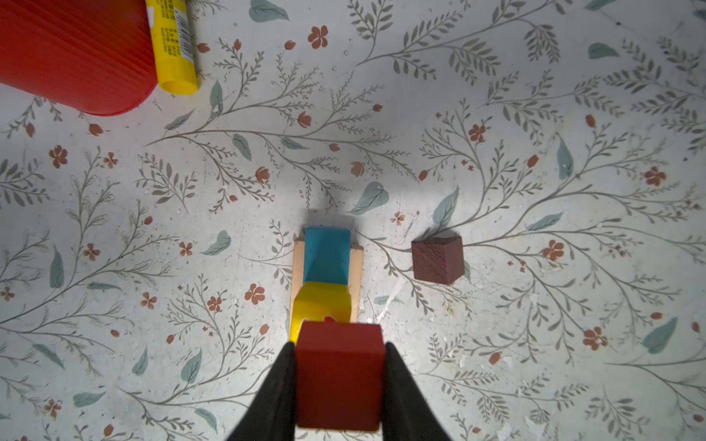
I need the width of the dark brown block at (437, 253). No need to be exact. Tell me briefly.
Something like 0.04 m.

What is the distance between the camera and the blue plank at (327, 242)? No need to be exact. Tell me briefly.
Somewhere near 0.16 m.

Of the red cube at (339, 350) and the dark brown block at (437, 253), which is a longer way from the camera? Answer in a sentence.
My answer is the dark brown block.

